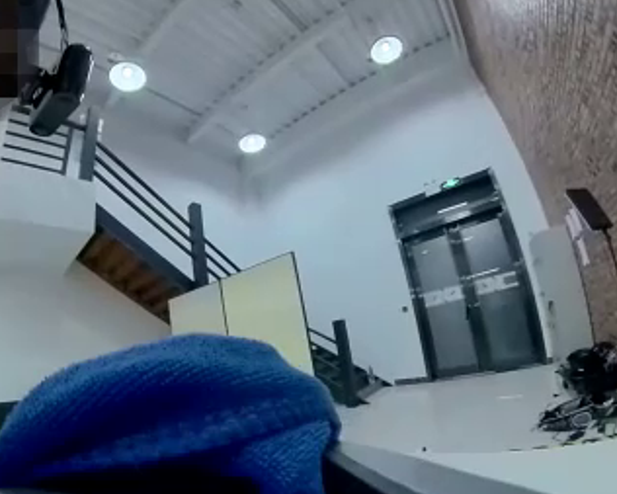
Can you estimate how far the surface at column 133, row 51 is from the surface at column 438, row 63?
18.0 feet
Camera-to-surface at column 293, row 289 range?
7.9 feet
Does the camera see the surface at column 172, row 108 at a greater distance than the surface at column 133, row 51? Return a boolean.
true
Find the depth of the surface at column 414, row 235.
17.2 feet
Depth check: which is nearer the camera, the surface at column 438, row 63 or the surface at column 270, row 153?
the surface at column 438, row 63
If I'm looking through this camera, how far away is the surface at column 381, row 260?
17.7 feet
